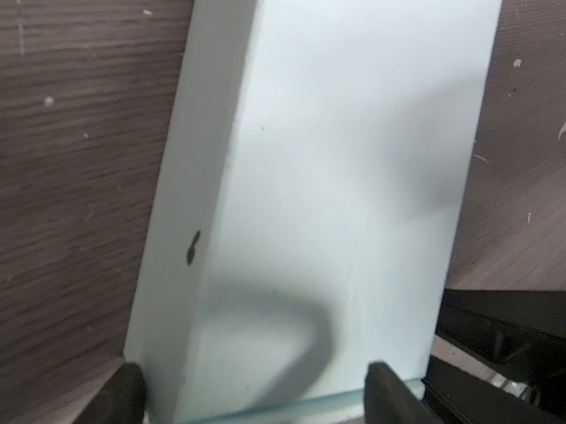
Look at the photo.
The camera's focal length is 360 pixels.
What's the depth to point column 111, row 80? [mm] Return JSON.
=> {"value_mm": 96}
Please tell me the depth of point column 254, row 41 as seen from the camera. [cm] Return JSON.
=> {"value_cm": 8.1}
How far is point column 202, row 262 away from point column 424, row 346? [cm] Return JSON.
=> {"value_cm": 10.0}
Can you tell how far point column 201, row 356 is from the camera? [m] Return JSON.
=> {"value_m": 0.085}
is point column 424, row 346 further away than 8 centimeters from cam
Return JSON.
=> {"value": true}
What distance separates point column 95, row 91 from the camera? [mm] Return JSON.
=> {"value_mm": 94}
